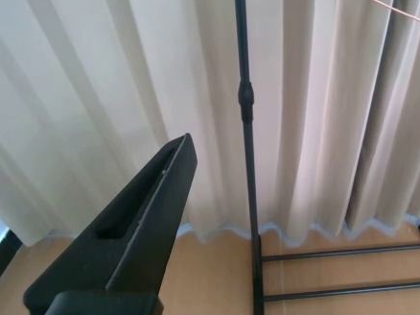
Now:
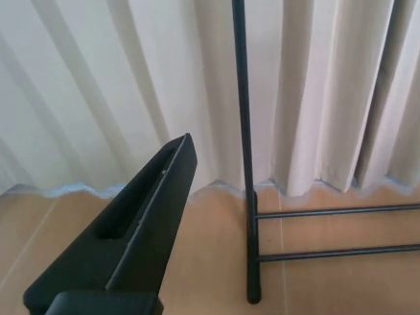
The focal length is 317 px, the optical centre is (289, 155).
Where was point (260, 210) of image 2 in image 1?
[263, 253]
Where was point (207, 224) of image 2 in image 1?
[219, 267]
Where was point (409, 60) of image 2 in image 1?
[387, 137]
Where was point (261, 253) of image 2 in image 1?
[265, 293]
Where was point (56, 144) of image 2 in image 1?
[88, 202]
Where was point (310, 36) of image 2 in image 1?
[304, 127]
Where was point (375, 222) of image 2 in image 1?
[363, 263]
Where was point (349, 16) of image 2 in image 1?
[336, 107]
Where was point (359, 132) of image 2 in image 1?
[347, 191]
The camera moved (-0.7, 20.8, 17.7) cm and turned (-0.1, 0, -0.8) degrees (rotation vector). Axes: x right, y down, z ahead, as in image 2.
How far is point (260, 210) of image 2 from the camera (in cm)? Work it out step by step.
Match in image 1: (263, 253)
Lens distortion: small
Corrected for the turn = (263, 253) rotated by (0.1, 0, 0.8) degrees = (262, 252)
Parallax in y = 252 - 210 = 42 px
Pixels from centre = 252 - 155 = 97 px
Depth = (focal length · move down - pixels from centre · move ahead) / parallax = (317 · 20.8 - 97 · 17.7) / 42 = (6593.6 - 1716.9) / 42 = 4876.7 / 42 = 116.1 cm
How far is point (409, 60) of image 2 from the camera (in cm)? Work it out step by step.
Match in image 1: (387, 137)
Lens distortion: small
Corrected for the turn = (387, 137) rotated by (0.1, 0, 0.8) degrees = (387, 138)
Parallax in y = 138 - 60 = 78 px
Pixels from centre = 138 - 155 = -17 px
Depth = (focal length · move down - pixels from centre · move ahead) / parallax = (317 · 20.8 - (-17) · 17.7) / 78 = (6593.6 - (-300.9)) / 78 = 6894.5 / 78 = 88.4 cm
